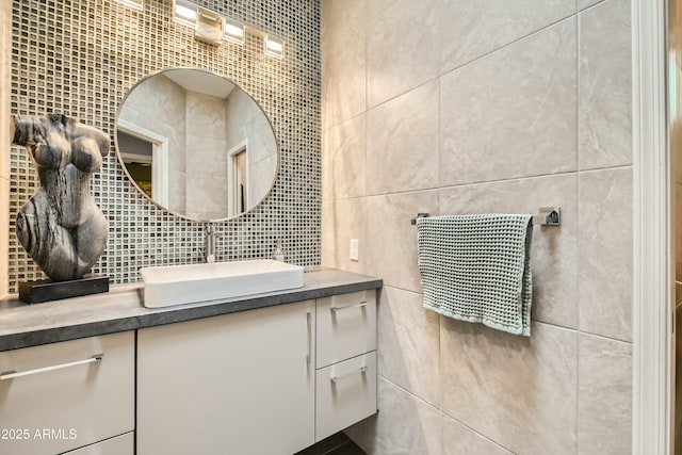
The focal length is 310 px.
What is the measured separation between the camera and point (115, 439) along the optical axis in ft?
2.89

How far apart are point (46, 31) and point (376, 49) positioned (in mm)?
1321

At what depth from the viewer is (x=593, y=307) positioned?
0.81 metres

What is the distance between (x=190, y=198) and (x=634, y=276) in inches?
64.1

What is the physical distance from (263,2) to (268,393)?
190 centimetres

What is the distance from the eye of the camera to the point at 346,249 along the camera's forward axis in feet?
5.51

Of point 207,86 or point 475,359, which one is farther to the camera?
point 207,86

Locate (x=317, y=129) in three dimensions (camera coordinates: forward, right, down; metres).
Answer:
(1.87, -0.14, -0.59)

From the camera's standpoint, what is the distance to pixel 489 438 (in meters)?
1.05

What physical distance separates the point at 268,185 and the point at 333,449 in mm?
1446

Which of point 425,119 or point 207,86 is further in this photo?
point 207,86

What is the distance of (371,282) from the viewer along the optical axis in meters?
1.43

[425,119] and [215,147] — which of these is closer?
[425,119]

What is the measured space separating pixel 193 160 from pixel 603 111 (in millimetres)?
1572

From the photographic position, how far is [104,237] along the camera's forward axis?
1135 millimetres

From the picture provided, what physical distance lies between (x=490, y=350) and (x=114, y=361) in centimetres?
115

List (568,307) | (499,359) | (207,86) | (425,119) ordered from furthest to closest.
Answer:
(207,86) > (425,119) > (499,359) > (568,307)

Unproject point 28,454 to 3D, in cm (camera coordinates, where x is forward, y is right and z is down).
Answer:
(77, -77, 56)

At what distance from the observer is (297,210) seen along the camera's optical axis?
5.90ft

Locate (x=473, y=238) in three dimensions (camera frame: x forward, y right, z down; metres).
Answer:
(1.01, 0.43, 0.03)

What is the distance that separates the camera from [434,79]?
4.00ft

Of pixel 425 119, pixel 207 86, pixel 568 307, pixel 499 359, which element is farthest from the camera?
pixel 207 86

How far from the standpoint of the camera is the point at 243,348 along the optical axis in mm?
1087
